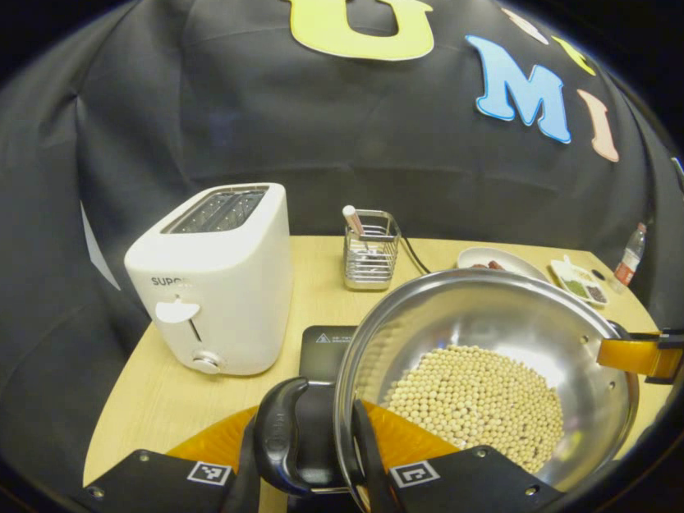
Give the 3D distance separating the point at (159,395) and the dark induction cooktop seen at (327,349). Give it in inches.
I get 8 in.

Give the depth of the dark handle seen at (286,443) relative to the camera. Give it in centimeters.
That's 8 cm.

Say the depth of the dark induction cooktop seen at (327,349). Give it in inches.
Estimated at 9 in.

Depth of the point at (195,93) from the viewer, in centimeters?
It's 39 cm away.

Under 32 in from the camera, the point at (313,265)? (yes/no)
Yes

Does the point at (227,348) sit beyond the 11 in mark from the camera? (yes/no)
No

